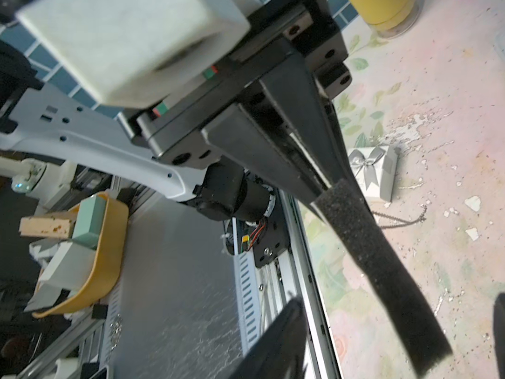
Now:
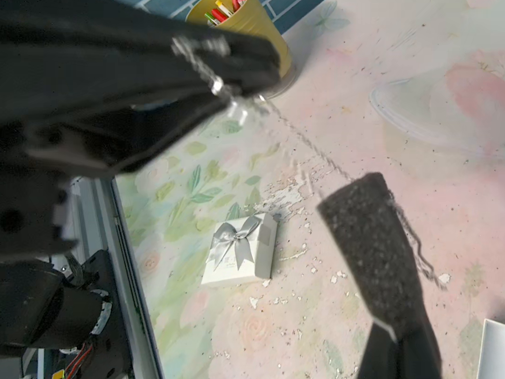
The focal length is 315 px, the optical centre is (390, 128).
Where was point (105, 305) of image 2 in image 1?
[272, 197]
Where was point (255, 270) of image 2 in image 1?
[380, 193]
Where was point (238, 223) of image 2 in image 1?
[366, 152]
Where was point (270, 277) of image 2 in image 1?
[391, 200]
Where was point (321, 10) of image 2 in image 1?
out of view
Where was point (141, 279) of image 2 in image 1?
hidden
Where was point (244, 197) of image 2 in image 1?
[369, 129]
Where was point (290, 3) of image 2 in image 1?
out of view
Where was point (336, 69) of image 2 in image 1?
[458, 9]
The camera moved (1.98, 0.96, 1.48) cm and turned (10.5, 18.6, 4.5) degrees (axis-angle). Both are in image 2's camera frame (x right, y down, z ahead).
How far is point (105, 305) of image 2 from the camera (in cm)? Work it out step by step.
Same point in image 1: (272, 197)
Lens distortion: small, but non-square pixels can throw off triangulation
Estimated depth ≈ 42.5 cm
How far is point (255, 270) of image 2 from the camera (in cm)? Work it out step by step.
Same point in image 1: (380, 193)
Lens distortion: small, but non-square pixels can throw off triangulation
Estimated depth ≈ 37.6 cm
